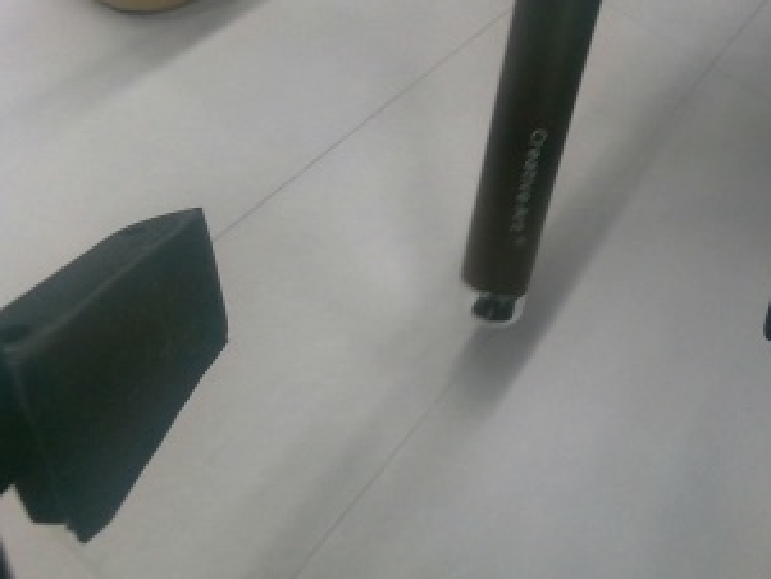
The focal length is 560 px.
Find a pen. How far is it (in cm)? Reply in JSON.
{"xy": [559, 3], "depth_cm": 11.7}
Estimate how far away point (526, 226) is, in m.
0.138
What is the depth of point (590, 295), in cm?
19.8
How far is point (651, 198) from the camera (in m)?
0.224
